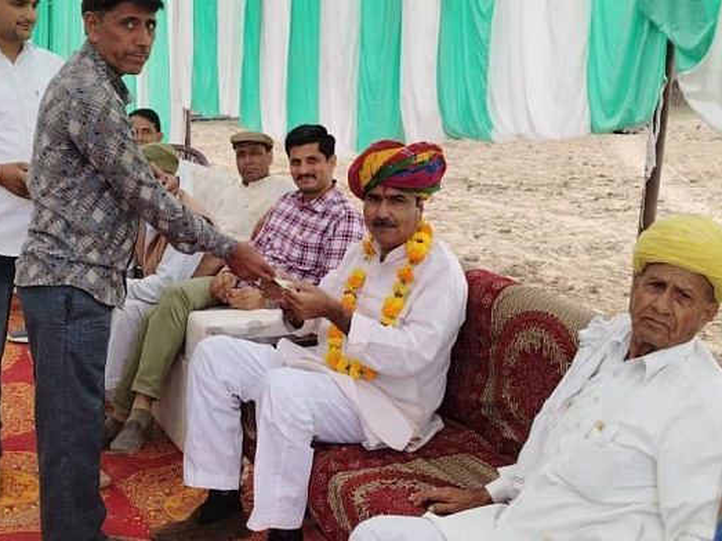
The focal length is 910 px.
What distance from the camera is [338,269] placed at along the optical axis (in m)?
3.18

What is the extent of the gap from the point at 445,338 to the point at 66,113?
1.27 meters

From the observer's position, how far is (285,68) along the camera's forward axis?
5.17 meters

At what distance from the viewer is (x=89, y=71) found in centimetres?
229

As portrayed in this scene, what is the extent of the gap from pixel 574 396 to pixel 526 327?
1.96 ft

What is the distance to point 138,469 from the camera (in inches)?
141

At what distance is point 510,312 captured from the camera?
9.16 feet

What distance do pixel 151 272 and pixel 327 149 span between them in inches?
41.6

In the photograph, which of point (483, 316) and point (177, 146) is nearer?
point (483, 316)

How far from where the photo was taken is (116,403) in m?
3.88

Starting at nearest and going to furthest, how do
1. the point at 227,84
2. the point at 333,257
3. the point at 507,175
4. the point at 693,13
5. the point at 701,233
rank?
the point at 701,233, the point at 693,13, the point at 333,257, the point at 227,84, the point at 507,175

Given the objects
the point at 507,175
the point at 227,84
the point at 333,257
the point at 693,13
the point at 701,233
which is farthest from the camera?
the point at 507,175

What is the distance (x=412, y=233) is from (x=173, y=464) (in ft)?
4.91

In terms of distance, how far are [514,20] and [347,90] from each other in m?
1.31

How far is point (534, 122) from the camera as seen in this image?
325 cm

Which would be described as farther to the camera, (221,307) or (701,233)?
(221,307)

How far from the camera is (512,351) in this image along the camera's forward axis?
2.74 metres

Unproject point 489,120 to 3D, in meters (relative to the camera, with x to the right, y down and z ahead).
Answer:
(0.49, -0.57, 3.49)

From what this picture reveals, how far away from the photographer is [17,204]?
2.90 metres

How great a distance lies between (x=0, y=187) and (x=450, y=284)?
4.78 ft

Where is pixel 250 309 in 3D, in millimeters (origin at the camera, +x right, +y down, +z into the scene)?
(-466, 166, 3815)

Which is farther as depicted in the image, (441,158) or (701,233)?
(441,158)

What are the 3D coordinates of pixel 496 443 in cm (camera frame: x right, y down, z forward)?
(42, 54, 281)
